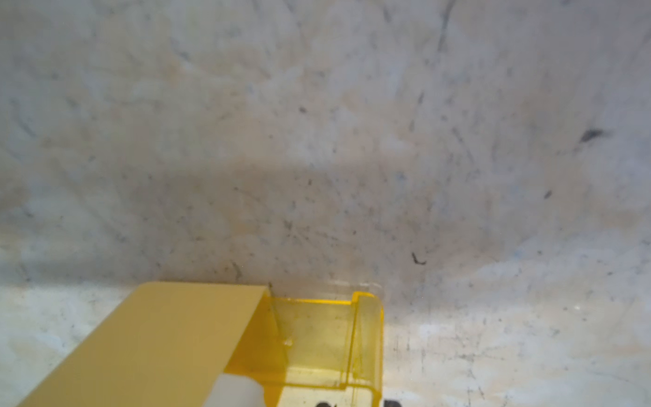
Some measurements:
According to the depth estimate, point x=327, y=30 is 7 cm from the camera.
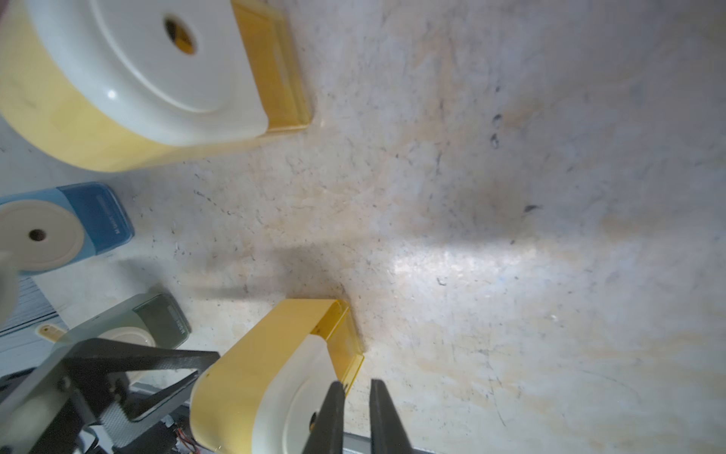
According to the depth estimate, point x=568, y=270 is 11 cm from the camera.
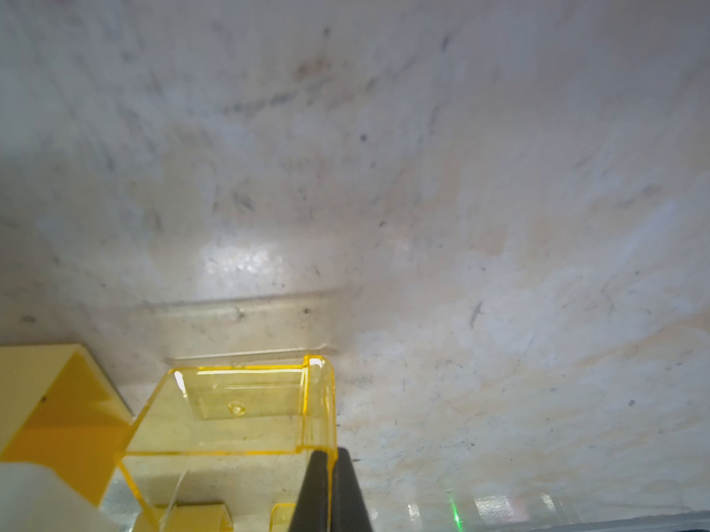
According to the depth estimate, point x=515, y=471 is 19 cm from the camera.
